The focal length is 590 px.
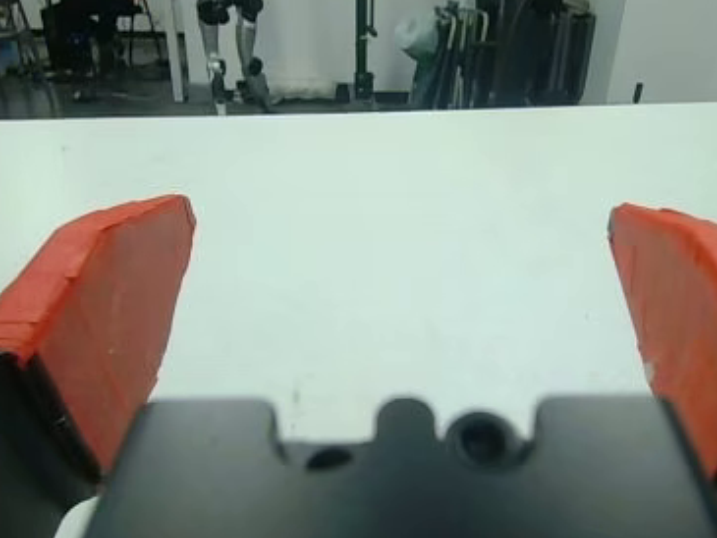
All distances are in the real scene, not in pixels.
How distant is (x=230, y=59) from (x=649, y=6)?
164.6 cm

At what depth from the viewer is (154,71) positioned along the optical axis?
289.4 cm

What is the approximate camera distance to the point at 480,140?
553 mm

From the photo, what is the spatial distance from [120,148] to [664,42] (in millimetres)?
2448

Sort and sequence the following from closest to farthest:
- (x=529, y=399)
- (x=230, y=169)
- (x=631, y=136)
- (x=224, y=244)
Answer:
(x=529, y=399) → (x=224, y=244) → (x=230, y=169) → (x=631, y=136)

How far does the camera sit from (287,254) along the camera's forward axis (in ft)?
1.11

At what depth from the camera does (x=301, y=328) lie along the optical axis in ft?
0.91

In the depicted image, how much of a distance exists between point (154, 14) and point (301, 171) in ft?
8.93

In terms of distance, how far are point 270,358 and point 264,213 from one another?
15.3cm

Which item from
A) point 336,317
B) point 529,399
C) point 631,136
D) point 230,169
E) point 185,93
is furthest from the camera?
point 185,93

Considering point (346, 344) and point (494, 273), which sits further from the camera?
point (494, 273)

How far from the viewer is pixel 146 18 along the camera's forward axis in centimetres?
282.2

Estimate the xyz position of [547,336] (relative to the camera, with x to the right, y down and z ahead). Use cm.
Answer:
(9.0, 3.2, 27.6)

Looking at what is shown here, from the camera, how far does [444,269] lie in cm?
33.0

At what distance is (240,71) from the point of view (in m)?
2.32

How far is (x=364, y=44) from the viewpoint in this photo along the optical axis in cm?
233.9

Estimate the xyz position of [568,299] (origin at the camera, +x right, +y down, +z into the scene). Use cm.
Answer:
(11.2, 1.6, 30.6)

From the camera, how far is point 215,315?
28.3 centimetres

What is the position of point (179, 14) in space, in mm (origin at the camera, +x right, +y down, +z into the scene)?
(-741, -1061, 2527)

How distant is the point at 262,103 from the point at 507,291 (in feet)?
7.26

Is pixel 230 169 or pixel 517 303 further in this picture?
pixel 230 169

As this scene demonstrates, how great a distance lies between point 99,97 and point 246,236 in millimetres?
2748

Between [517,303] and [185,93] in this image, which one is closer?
[517,303]
